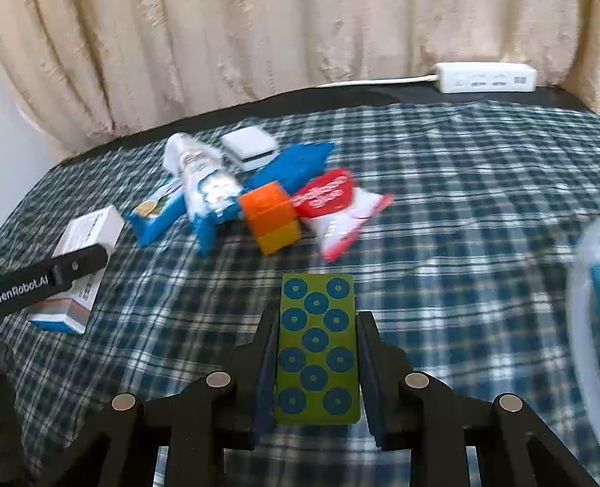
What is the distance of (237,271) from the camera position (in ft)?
0.793

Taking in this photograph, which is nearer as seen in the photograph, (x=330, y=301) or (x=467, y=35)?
(x=330, y=301)

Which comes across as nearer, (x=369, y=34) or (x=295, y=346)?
(x=295, y=346)

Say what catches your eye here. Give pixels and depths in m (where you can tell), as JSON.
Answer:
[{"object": "white power strip", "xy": [485, 76], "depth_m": 0.390}, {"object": "clear plastic bowl", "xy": [587, 298]}]

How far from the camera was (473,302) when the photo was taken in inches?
6.95

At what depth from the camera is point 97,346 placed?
0.214 metres

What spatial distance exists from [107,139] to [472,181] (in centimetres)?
68.2

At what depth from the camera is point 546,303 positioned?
15.8cm

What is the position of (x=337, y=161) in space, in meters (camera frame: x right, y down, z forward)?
(0.039, -0.086, 0.325)

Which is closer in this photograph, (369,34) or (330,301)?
(330,301)

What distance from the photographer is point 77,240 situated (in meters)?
0.206

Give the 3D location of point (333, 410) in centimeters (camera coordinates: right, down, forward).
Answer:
(1.1, 5.6, 9.6)

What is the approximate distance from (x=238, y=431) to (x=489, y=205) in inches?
9.90

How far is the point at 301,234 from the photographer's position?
0.837ft

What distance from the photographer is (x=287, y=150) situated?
0.316m

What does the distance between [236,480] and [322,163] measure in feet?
0.900

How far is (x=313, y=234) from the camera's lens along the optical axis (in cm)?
25.2

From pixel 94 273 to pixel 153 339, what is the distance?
0.211 feet
